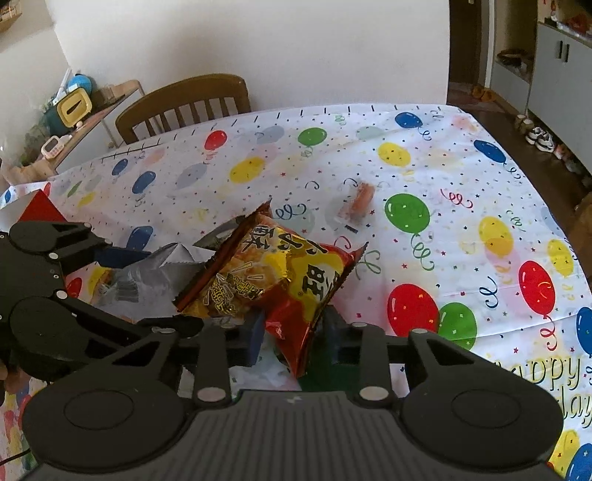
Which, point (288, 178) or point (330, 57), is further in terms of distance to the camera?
point (330, 57)

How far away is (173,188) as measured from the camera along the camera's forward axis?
0.337 meters

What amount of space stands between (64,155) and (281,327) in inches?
34.15

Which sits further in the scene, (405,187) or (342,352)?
(405,187)

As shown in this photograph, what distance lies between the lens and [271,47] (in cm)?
82.1

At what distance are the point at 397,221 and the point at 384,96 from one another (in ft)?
3.129

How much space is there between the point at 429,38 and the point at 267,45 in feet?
1.994

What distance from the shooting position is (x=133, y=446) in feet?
0.115

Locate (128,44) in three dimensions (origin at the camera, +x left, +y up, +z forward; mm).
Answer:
(675, 829, 751)

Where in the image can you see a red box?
(37, 209)

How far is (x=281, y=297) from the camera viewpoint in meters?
0.147

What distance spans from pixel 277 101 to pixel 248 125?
0.725 meters

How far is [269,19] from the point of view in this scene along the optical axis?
28.78 inches

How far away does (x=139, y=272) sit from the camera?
0.638ft

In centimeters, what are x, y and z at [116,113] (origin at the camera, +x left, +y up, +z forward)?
(65.8, 50.0, 78.8)

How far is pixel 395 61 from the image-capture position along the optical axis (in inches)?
32.43

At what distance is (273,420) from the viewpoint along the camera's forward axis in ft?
0.158

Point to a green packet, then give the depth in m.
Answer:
(332, 381), 0.152 m

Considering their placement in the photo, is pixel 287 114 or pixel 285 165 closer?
pixel 285 165

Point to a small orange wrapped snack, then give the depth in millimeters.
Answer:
[360, 202], 251 millimeters

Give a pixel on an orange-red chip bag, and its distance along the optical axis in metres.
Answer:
(281,274), 0.149 metres
